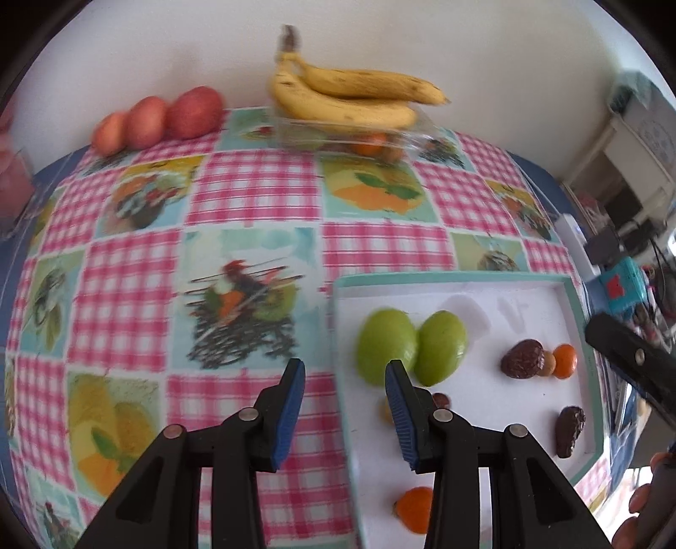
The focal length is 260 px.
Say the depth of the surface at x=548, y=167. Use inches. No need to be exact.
16 in

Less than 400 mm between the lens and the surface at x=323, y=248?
Yes

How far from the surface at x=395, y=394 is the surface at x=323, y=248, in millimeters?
140 mm

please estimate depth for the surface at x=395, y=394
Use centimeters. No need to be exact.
9 cm

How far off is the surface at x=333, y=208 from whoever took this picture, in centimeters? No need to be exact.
22 cm

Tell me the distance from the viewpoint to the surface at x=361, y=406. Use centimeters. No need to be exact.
16 cm

